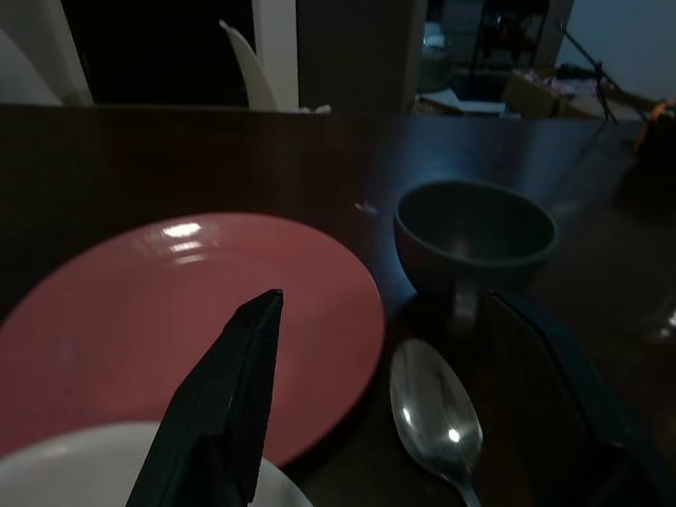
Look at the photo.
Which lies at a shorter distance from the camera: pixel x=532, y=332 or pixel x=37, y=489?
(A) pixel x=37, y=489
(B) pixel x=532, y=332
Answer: B
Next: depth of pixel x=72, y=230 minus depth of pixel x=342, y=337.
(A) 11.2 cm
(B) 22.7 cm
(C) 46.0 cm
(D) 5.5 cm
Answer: A
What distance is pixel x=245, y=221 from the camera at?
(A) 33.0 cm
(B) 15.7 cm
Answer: A
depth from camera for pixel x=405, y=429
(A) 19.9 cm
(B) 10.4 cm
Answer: A
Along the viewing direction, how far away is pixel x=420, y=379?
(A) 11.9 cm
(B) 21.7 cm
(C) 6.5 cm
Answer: B
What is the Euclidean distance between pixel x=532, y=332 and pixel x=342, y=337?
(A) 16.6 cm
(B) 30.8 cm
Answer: A
